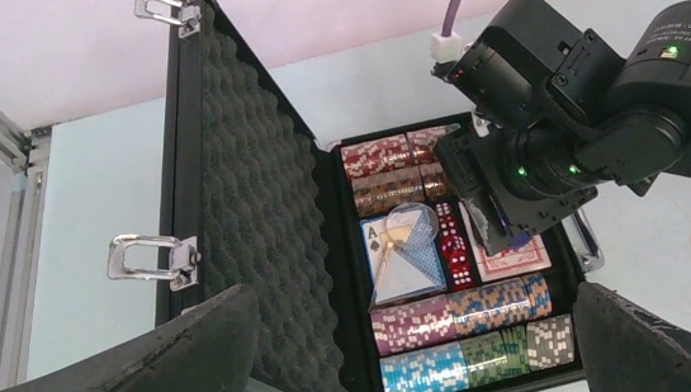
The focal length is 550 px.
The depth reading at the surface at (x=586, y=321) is 13.0 centimetres.
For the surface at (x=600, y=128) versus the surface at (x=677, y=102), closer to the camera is the surface at (x=677, y=102).
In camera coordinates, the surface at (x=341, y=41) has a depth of 72.9 centimetres.
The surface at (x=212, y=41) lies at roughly 43.5 centimetres from the camera.
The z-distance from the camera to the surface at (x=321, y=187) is 55.1 centimetres.
